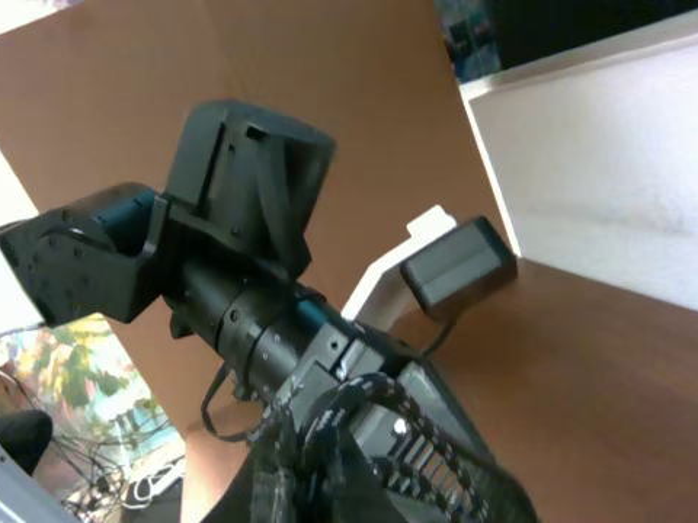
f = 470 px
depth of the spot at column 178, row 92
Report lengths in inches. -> The depth is 31.6in.
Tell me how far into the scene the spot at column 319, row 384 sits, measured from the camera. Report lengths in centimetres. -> The spot at column 319, row 384 sits about 18.4cm away.
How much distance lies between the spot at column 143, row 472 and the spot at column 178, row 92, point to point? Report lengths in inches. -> Approximately 86.9in.
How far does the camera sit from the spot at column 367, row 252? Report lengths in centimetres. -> 97.0cm, roughly.
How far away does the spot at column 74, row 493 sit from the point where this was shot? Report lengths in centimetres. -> I'd say 238.0cm.
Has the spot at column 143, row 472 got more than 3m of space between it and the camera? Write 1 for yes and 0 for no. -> 0
